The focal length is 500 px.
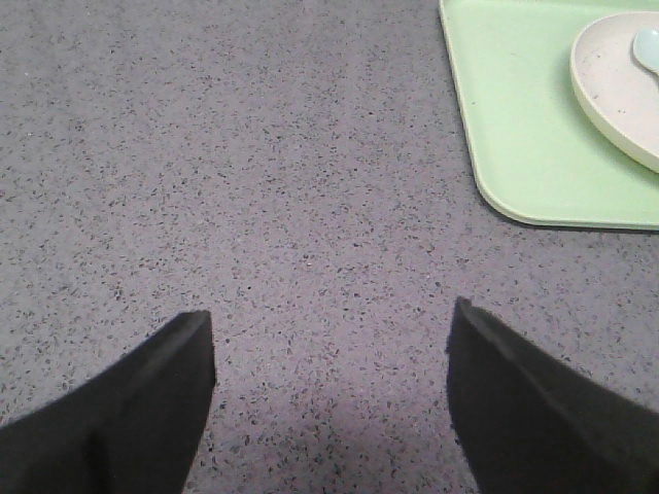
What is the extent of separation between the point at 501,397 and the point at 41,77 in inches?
15.23

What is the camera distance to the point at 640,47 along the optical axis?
42.0 centimetres

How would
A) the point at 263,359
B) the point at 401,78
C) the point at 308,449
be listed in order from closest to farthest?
the point at 308,449 < the point at 263,359 < the point at 401,78

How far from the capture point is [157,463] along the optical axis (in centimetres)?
8.5

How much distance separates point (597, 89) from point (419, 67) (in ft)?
0.459

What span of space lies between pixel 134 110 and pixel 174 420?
0.305 metres

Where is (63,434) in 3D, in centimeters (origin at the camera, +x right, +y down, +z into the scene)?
(-3.5, 2.7, 6.6)

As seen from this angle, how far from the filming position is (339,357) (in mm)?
261

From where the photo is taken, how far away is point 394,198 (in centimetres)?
32.6

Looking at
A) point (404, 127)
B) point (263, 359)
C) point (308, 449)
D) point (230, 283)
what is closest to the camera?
point (308, 449)

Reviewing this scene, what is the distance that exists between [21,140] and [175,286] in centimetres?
15.4

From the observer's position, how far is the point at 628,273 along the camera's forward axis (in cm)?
30.8

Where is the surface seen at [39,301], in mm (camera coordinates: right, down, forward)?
(-152, 40, 266)

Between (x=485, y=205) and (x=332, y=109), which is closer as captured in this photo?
(x=485, y=205)

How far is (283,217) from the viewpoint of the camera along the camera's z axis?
309mm

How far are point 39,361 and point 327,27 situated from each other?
32.6cm

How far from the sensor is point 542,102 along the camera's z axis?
391 mm

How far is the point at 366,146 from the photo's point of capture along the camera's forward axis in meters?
0.351

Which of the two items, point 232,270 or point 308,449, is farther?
point 232,270

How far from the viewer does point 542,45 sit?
0.434 metres

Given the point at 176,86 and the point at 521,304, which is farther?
the point at 176,86

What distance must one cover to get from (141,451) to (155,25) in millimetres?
401

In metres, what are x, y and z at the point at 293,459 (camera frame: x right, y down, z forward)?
(-0.017, 0.107, 0.231)
